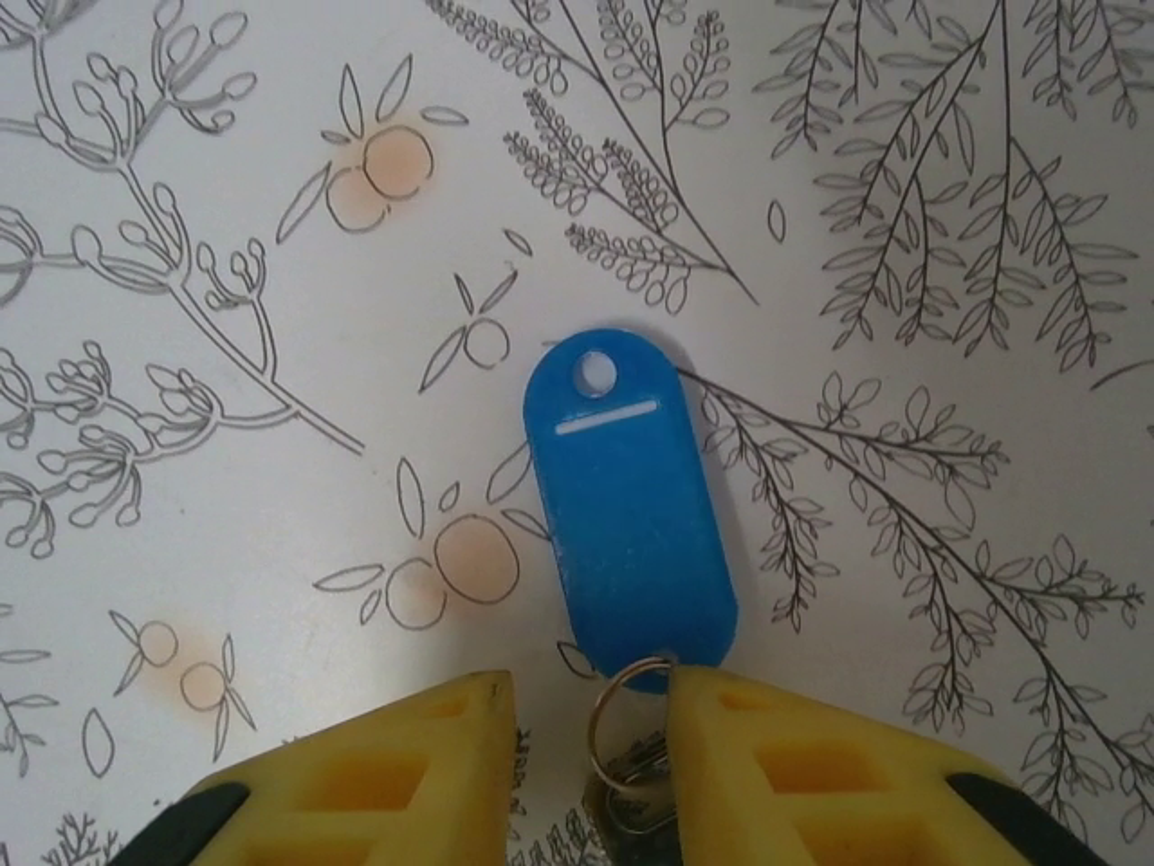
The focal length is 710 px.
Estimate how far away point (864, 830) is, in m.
0.058
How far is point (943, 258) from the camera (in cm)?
9.8
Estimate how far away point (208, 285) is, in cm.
10.2
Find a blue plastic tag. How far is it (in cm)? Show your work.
Position in the image: (646, 587)
Endpoints: (588, 333), (662, 653)
Apparent size = √((662 - 588)² + (653 - 333)²) = 328 px
True size ≈ 4.5 cm
Distance from the camera = focal length · true size / apparent size = 710 · 4.5 / 328 = 9.7 cm
